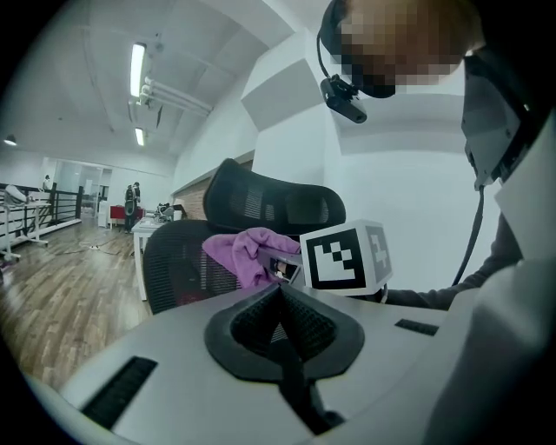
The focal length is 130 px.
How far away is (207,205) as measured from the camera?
0.197 m

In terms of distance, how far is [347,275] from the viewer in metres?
0.109

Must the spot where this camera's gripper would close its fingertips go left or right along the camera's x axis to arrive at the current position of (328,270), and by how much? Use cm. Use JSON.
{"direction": "right", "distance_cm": 4.2}

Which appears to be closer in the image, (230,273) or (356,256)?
(356,256)

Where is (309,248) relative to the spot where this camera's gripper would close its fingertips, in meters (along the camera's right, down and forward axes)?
(0.026, -0.024, 0.029)

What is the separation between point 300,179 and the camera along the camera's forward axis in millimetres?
472

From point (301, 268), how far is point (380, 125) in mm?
712

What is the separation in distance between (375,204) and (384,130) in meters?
0.347

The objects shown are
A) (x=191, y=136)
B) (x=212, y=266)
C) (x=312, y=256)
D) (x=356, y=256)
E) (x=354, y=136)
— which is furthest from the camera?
(x=191, y=136)

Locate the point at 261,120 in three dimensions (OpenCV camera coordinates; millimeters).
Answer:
(-91, -563, 622)

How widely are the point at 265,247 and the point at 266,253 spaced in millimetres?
17

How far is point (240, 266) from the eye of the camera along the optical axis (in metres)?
0.222

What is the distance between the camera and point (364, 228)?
10.7cm

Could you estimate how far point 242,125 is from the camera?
975 millimetres

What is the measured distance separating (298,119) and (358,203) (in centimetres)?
45.8

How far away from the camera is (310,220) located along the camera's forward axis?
0.351 m

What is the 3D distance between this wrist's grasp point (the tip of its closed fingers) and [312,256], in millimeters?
41

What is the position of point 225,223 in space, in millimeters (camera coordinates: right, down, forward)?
(-95, 5, 225)

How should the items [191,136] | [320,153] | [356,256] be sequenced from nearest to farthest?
[356,256], [320,153], [191,136]

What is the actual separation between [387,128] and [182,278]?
0.845m

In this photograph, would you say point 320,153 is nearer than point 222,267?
No

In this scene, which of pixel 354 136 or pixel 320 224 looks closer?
pixel 320 224

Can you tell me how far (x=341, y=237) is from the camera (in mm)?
117

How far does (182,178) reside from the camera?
8.176ft

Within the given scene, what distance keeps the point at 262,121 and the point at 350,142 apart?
480mm

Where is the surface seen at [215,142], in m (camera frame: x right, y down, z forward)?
(-0.763, -0.956, 1.353)

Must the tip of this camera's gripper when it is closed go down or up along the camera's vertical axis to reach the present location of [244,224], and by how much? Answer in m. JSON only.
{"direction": "up", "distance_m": 0.046}
